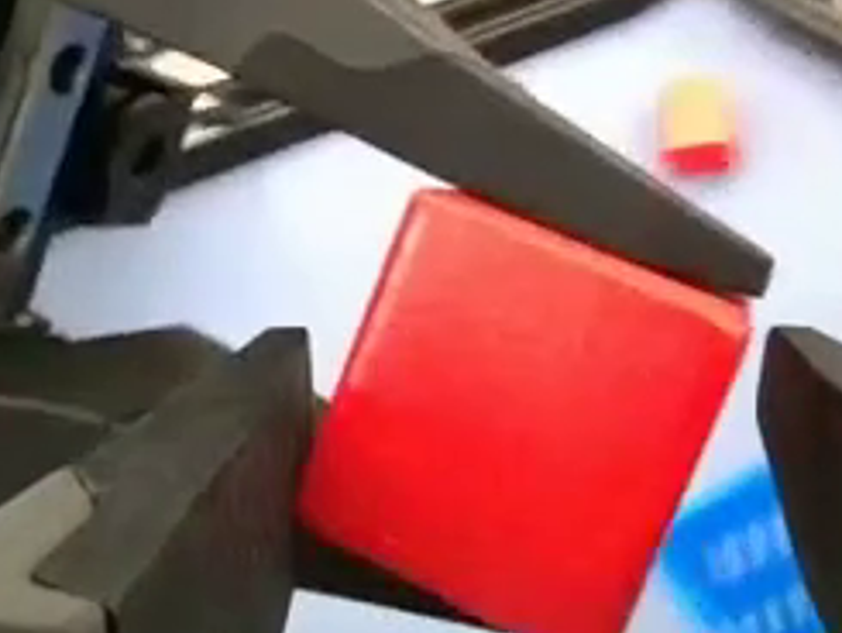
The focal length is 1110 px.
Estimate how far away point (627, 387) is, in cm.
9.7
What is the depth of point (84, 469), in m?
0.073
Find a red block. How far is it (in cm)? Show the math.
Position in the image: (544, 362)
Edge pixels: (442, 593), (590, 248)
Size in the image = √((590 - 442)² + (593 - 248)²) = 375 px
True size ≈ 3.3 cm
Distance from the camera = focal length × true size / size in the image = 1110 × 3.3 / 375 = 9.8 cm
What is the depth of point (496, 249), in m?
0.098
